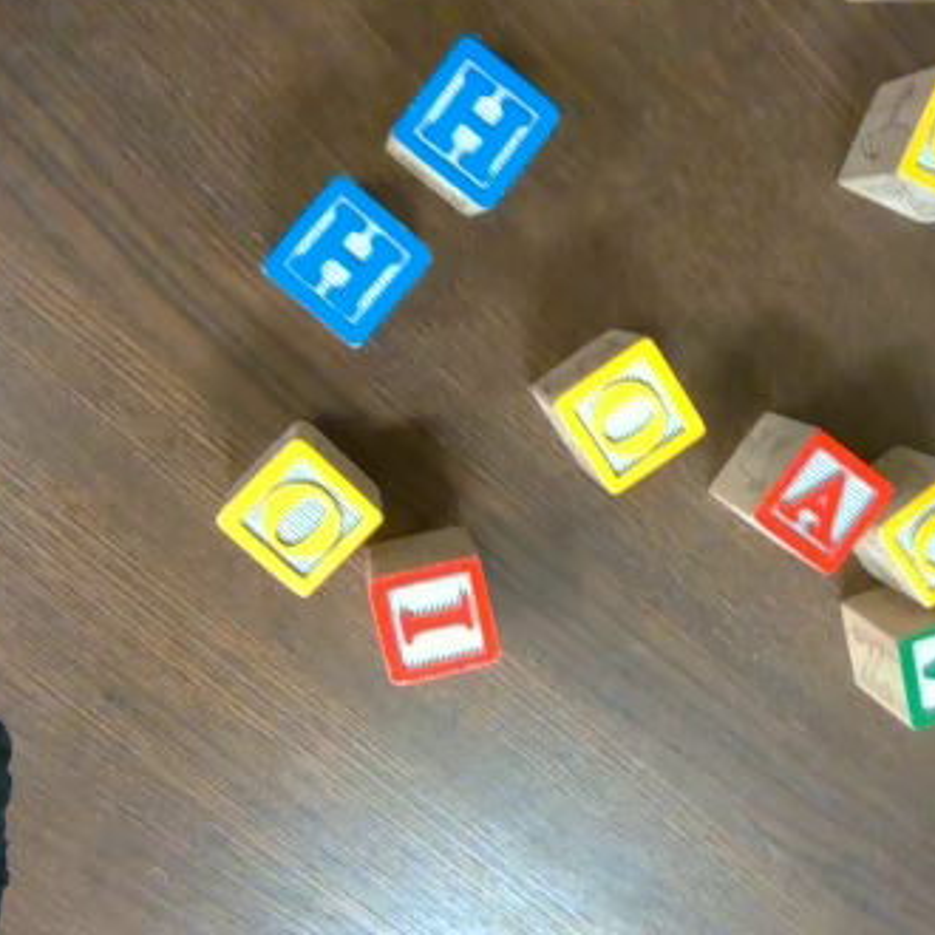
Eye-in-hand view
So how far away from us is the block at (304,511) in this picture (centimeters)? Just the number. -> 23.0
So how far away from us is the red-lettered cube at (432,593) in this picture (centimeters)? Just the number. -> 23.7
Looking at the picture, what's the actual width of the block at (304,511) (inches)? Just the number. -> 1.3
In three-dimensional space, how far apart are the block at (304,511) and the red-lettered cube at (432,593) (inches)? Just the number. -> 1.5
